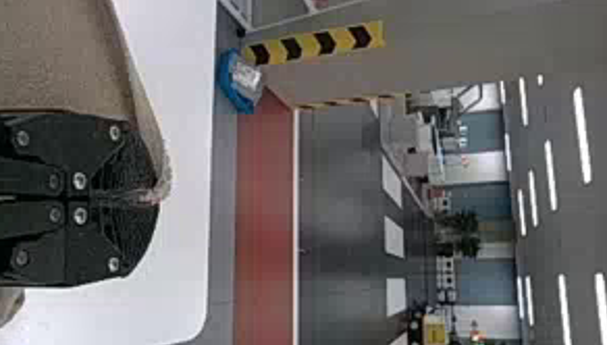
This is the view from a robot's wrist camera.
Q: Is the surface at (283, 221) nearer to the point the photo was taken from than the surface at (583, 289)? Reply YES or NO.
A: YES
Q: Is the surface at (583, 186) nearer to the point the photo was taken from than the surface at (325, 316)? Reply YES or NO.
A: NO
Q: Is the surface at (497, 142) nearer to the point the photo was taken from than the surface at (354, 23)? Reply YES or NO.
A: NO
Q: Quick one: depth of the surface at (408, 5)?
A: Close to 2.27 m.
Q: The surface at (408, 5) from the surface at (497, 142), distance?
A: About 13.03 m, straight-line.
Q: How far are the surface at (583, 289) and the surface at (583, 186) from each other?
A: Roughly 1.55 m in a straight line.
